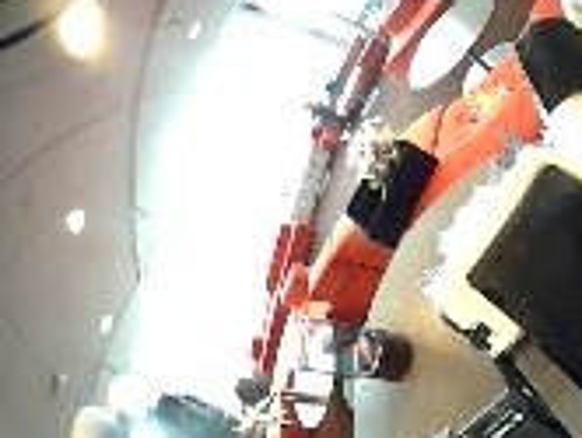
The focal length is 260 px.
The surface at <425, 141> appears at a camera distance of 1.4 metres.
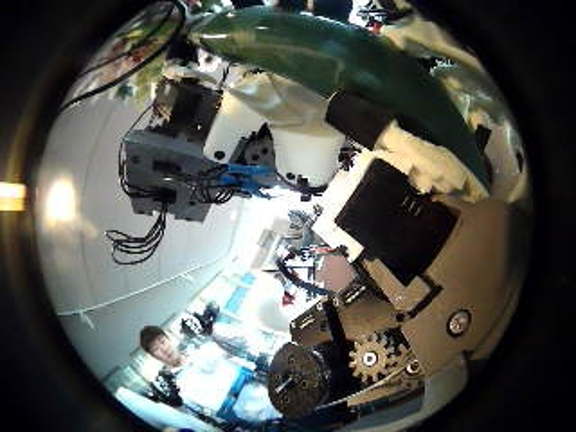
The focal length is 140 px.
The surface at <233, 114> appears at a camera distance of 0.1 metres.
